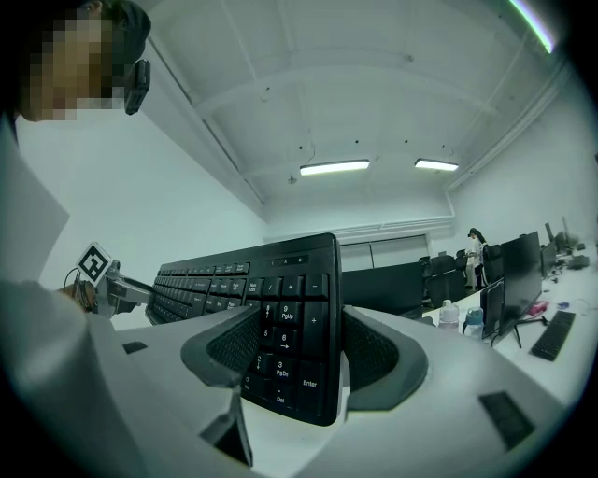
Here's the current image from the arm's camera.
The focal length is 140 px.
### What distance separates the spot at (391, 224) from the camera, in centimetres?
About 292.0 centimetres.

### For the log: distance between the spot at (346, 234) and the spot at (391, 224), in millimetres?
About 1079 millimetres.

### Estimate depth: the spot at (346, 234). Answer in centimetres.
About 330.2 centimetres.

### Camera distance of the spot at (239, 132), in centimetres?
About 194.9 centimetres.

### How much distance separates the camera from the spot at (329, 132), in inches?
About 82.2 inches.

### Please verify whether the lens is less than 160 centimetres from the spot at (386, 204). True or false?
False.

